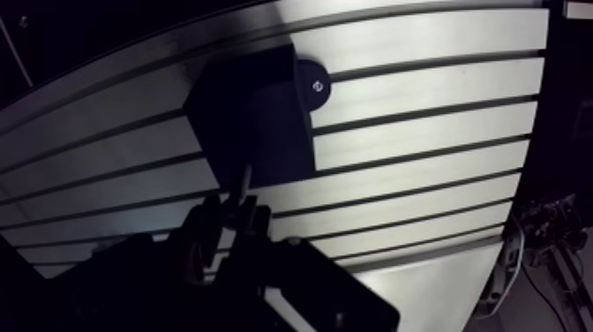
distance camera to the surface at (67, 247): 43.3 cm
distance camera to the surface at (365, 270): 44.4 cm
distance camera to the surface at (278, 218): 38.3 cm
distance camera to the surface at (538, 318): 153.9 cm
